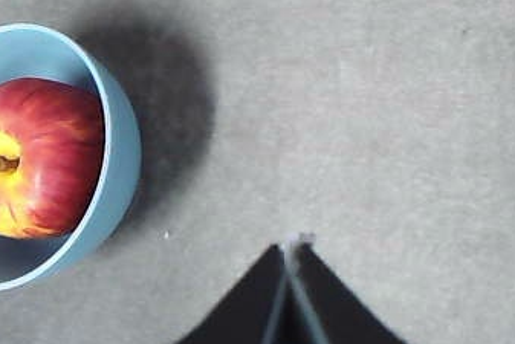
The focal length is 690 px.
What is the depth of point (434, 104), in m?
0.296
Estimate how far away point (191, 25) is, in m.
0.354
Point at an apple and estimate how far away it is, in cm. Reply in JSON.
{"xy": [26, 149], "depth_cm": 29.5}
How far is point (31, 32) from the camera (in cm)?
32.4
